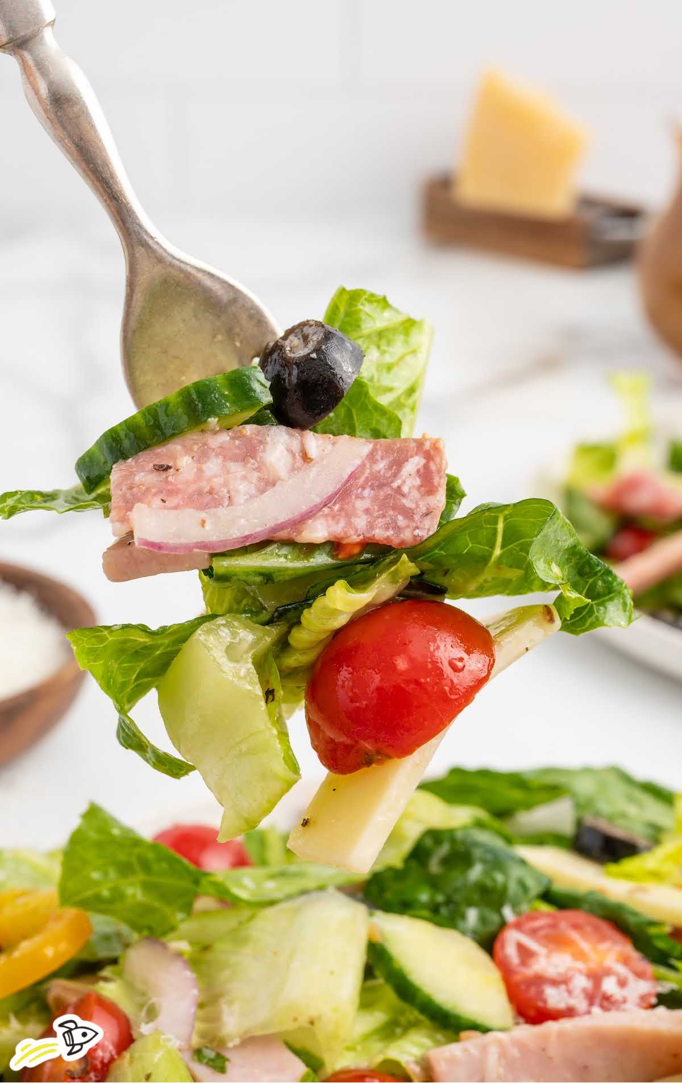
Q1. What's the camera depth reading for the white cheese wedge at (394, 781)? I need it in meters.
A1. The camera is 0.301 m from the white cheese wedge at (394, 781).

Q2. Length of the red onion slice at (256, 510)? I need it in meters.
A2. 0.039 m end to end.

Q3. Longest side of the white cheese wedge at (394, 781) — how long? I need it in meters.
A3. 0.057 m.

